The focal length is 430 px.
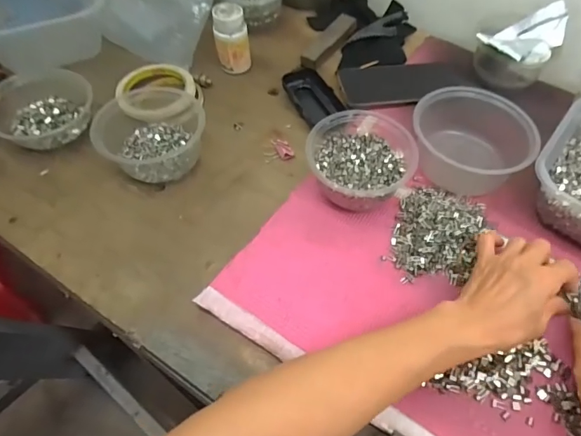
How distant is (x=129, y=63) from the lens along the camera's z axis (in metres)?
0.68

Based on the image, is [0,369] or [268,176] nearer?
[268,176]

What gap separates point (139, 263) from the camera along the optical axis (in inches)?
17.73

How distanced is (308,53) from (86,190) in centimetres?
34.3

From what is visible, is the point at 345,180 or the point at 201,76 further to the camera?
the point at 201,76

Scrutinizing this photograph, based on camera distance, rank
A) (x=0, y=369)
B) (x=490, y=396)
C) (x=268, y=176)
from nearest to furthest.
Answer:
(x=490, y=396), (x=268, y=176), (x=0, y=369)

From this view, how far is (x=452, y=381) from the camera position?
37.0cm

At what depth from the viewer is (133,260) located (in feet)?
1.49

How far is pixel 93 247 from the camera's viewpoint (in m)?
0.47

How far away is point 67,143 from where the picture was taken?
1.759ft

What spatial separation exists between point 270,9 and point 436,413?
23.17 inches

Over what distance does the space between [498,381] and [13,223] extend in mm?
506

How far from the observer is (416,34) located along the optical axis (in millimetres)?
676

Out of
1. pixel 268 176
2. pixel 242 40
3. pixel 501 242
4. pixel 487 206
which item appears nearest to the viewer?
pixel 501 242

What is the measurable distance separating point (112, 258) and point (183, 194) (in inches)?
3.96

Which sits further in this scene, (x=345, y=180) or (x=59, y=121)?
(x=59, y=121)

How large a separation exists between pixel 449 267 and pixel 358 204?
0.373 feet

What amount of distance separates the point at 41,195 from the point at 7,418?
0.73 meters

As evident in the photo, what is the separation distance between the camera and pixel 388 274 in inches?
17.12

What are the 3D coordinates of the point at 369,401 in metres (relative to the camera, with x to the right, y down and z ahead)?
(0.057, 0.133, 0.312)

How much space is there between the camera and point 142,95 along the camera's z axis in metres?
0.59

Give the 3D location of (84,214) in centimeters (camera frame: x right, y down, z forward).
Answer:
(-21.8, -0.4, 49.3)

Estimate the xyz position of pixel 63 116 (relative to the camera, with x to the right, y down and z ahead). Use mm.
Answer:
(-270, -122, 555)
